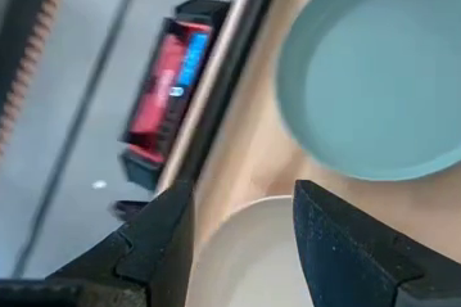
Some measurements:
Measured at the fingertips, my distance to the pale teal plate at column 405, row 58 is 0.280 m.
